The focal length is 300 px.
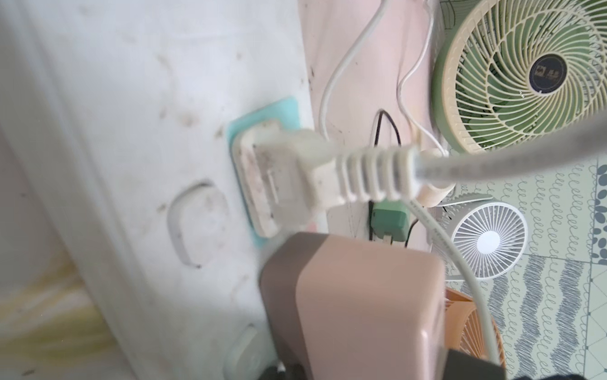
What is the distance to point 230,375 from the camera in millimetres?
78

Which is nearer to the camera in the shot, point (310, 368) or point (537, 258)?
point (310, 368)

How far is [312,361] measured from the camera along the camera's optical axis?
0.279ft

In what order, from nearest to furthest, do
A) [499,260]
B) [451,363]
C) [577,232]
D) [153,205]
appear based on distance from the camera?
[153,205], [451,363], [499,260], [577,232]

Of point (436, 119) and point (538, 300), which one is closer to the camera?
point (436, 119)

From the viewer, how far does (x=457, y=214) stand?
51.1 centimetres

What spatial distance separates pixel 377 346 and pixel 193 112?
0.212 feet

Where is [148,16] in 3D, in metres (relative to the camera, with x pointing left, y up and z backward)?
(0.027, 0.028, -0.053)

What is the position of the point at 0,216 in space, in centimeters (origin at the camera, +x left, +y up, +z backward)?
(6.3, -0.5, -5.9)

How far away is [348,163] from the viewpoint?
0.07 meters

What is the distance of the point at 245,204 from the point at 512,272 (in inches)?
30.42

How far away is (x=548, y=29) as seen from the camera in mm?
425

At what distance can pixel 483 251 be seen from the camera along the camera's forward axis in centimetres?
52.3

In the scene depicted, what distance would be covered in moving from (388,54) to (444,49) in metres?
0.21

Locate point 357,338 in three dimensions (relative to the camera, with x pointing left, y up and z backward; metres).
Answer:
(-0.013, -0.034, -0.074)

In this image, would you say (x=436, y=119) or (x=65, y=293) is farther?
(x=436, y=119)

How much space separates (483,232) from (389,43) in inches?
14.37

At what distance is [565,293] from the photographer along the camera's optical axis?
63.1 centimetres

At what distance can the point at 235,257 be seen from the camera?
0.258ft

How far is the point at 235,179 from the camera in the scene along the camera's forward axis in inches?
3.02

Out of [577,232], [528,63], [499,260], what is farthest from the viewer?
[577,232]

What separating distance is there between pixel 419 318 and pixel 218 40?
0.07 meters

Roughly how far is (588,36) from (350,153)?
0.54m
